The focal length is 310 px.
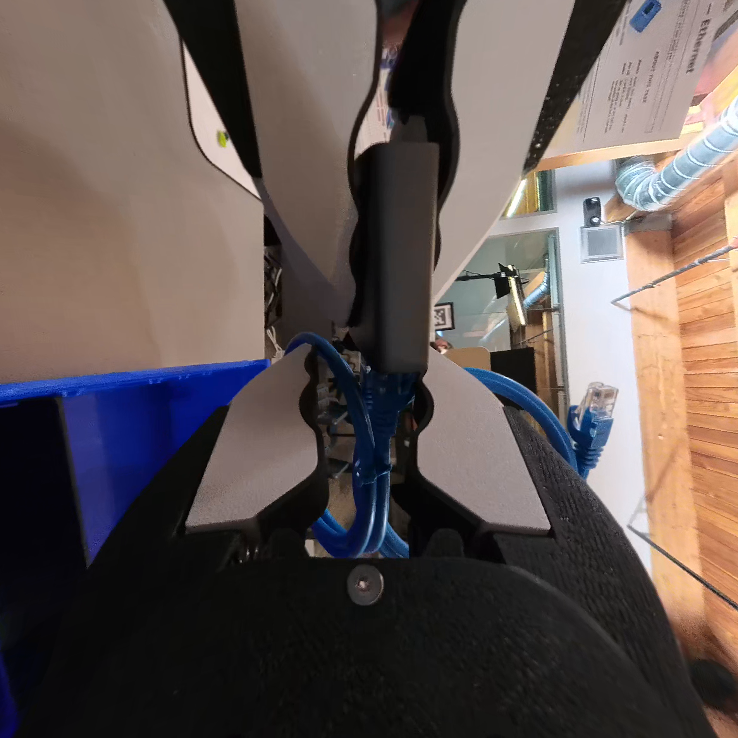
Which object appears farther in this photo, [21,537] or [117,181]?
[117,181]

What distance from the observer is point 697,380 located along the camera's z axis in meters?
3.043

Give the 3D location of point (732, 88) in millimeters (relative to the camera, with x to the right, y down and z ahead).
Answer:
(2326, -1797, 1995)

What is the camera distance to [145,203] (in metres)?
0.281

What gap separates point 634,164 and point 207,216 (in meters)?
3.647

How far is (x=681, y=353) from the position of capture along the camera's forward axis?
10.495 feet

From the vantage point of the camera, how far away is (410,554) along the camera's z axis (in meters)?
0.128

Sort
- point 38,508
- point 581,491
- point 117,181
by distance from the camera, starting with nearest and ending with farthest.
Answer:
point 581,491
point 38,508
point 117,181

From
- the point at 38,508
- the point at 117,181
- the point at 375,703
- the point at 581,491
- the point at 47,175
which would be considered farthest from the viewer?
the point at 117,181

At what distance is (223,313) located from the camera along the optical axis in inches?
15.01

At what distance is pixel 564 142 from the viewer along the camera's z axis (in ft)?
1.489

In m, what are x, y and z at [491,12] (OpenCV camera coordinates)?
(0.025, -0.072, 0.062)

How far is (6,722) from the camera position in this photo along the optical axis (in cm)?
17.6

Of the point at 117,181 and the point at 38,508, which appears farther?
the point at 117,181

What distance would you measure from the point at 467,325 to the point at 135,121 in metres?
3.909

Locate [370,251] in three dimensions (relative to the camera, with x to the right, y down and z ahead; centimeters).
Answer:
(0.0, -3.2, 8.5)

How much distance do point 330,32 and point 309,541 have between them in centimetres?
224.4

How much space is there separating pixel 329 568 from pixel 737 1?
9.893 feet

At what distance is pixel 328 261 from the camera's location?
90mm

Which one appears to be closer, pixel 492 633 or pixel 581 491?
pixel 492 633

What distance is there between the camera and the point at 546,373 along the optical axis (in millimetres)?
3802

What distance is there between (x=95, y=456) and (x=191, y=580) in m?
0.251

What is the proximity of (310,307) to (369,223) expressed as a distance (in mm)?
518
